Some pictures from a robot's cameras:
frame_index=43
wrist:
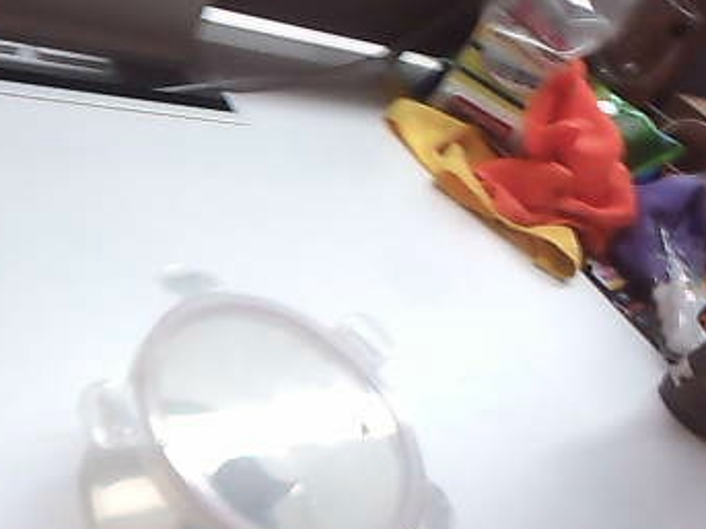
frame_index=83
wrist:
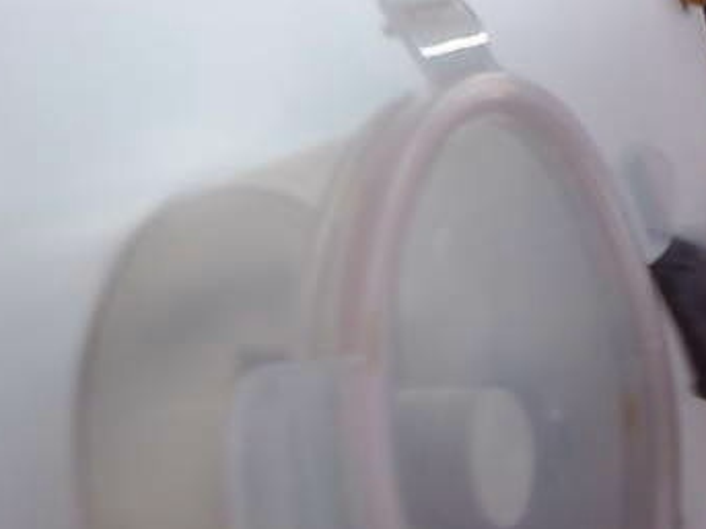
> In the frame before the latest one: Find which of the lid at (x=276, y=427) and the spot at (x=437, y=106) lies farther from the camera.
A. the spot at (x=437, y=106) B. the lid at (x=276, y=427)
A. the spot at (x=437, y=106)
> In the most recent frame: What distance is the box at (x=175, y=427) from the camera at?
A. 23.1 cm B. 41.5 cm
A. 23.1 cm
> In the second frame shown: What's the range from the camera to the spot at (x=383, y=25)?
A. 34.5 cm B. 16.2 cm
A. 34.5 cm
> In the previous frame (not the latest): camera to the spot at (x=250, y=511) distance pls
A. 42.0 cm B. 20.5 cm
A. 42.0 cm
